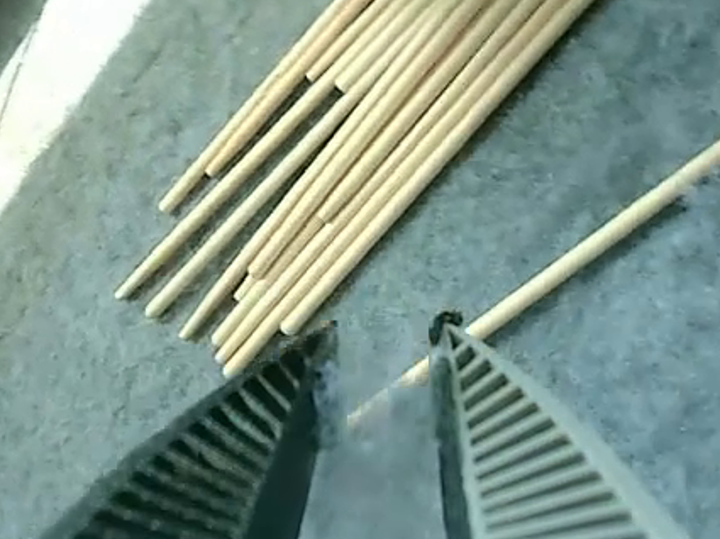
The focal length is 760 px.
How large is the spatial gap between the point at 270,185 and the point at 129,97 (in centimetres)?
9.4

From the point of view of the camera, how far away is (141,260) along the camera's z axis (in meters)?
0.30

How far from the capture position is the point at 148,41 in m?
0.32

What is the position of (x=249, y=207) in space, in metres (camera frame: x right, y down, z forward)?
(-0.039, -0.022, 0.269)

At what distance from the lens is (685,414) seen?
0.632 feet

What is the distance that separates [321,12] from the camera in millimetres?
273

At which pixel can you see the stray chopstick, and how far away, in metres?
(664,183), 0.202 metres

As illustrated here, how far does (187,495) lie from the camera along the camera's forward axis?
0.10 metres

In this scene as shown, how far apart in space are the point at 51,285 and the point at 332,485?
15.8 centimetres

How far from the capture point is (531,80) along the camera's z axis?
22.9 centimetres

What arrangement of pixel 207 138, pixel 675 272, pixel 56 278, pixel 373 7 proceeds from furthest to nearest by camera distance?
pixel 56 278
pixel 207 138
pixel 373 7
pixel 675 272

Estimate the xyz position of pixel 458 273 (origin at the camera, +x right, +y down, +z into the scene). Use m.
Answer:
(0.030, 0.001, 0.230)

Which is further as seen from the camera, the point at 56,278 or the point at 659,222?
the point at 56,278

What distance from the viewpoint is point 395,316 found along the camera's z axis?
23.9cm

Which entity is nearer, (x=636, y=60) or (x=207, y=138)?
(x=636, y=60)

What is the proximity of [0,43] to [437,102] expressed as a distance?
0.821 ft

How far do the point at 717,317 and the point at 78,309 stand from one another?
236mm

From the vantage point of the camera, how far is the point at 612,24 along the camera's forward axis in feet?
0.71
